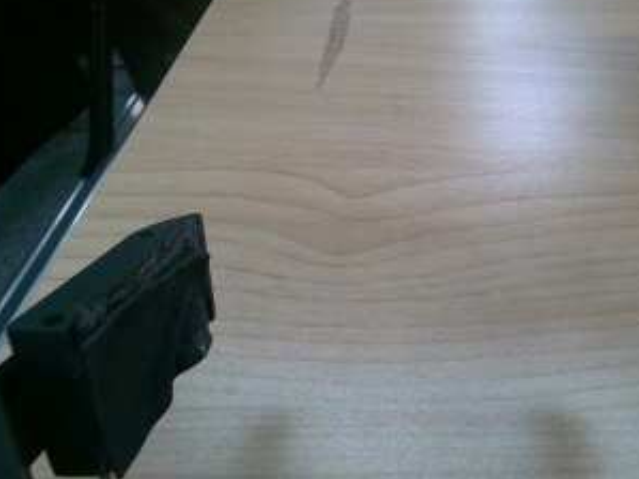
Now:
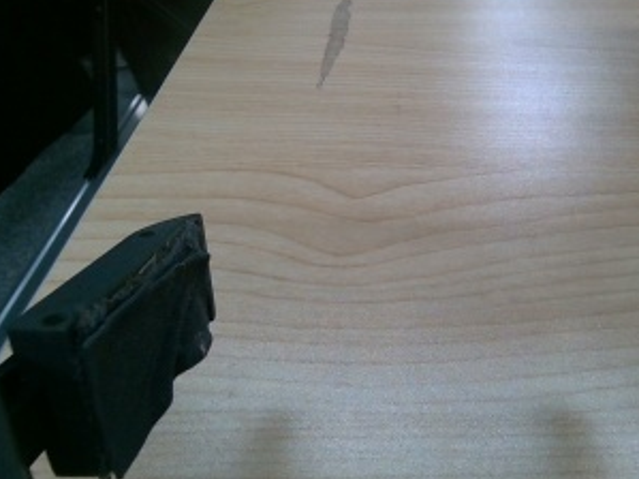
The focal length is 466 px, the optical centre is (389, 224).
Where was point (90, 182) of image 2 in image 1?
[86, 181]
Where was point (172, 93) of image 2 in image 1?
[171, 91]
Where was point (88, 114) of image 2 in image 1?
[84, 112]
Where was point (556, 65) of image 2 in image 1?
[554, 67]
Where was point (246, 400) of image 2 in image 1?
[245, 398]
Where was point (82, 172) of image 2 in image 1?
[77, 170]
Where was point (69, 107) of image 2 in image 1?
[64, 106]
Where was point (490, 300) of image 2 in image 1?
[488, 300]
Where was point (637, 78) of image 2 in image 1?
[634, 81]
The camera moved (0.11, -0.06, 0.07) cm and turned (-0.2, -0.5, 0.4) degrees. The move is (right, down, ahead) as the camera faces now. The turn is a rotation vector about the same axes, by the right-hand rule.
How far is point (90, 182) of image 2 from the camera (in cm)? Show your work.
In image 1: (86, 181)
Lens distortion: small
Without the rotation = (86, 181) rotated by (0.2, 0.5, -0.4) degrees = (91, 182)
Disparity in x = 91 - 90 = 1 px, too small to triangulate
Estimated depth ≈ 110.1 cm
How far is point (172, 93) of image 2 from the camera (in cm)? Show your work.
In image 1: (171, 91)
Lens distortion: small
Without the rotation = (171, 91) rotated by (0.2, 0.5, -0.4) degrees = (175, 91)
Disparity in x = 175 - 172 = 3 px, too small to triangulate
Estimated depth ≈ 20.3 cm
